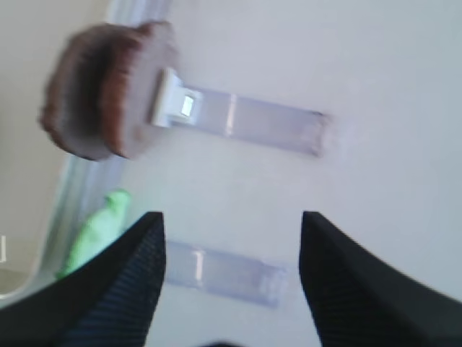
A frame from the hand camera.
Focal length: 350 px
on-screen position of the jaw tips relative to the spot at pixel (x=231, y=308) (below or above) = above
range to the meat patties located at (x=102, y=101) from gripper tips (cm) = 11.3
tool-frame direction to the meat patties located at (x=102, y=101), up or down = up
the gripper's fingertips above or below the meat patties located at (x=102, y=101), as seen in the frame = below
